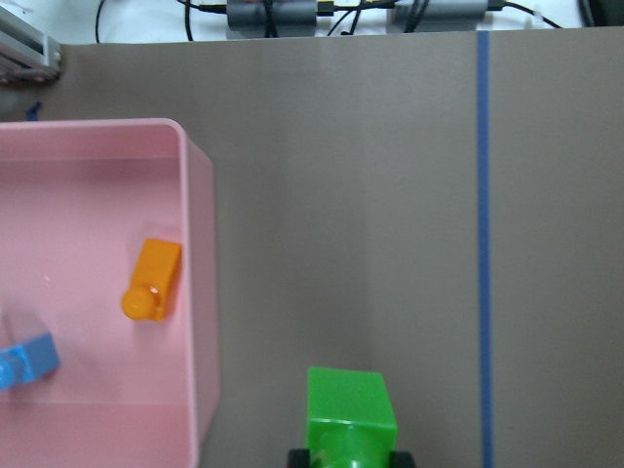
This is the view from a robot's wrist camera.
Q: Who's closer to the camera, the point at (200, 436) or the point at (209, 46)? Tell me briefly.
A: The point at (200, 436), it seems.
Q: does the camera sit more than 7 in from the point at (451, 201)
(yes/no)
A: Yes
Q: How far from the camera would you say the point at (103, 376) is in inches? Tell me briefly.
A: It's about 16.1 in away.
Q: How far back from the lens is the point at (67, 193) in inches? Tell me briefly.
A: 16.1 in, roughly.
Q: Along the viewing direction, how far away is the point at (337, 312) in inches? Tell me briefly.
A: I'd say 15.7 in.
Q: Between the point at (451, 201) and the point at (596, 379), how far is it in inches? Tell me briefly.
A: Approximately 7.8 in.
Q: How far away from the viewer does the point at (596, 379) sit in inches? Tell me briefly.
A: Looks like 15.3 in.
